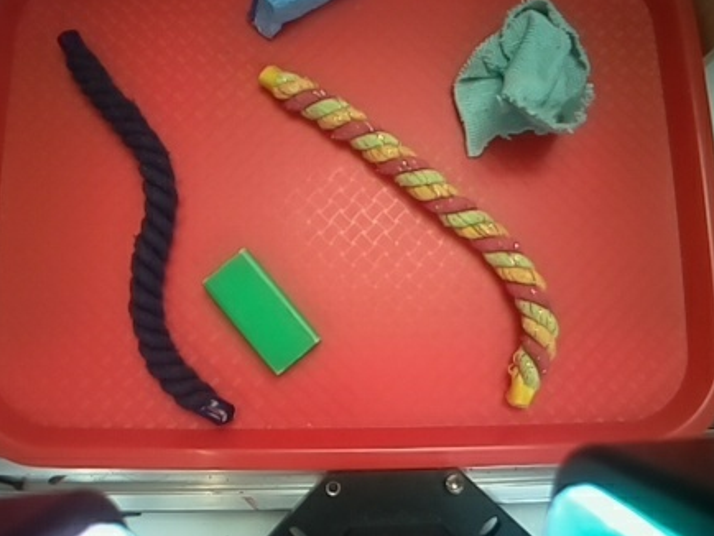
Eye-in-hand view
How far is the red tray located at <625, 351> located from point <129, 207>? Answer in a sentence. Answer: The vector from the red tray located at <625, 351> to point <129, 207> has a length of 0.278m.
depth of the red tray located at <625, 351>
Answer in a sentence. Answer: The distance from the camera to the red tray located at <625, 351> is 0.287m.
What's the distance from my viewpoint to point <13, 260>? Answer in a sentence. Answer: Seen from the camera, point <13, 260> lies at a depth of 0.285m.
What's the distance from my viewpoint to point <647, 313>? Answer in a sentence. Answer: The distance between the lens and point <647, 313> is 0.291m.
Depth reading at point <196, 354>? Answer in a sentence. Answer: As far as I can tell, point <196, 354> is 0.279m from the camera.
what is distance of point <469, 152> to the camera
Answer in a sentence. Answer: The z-distance from the camera to point <469, 152> is 0.298m.
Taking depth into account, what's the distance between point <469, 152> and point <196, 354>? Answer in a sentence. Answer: Measured point to point, point <469, 152> and point <196, 354> are 0.181m apart.
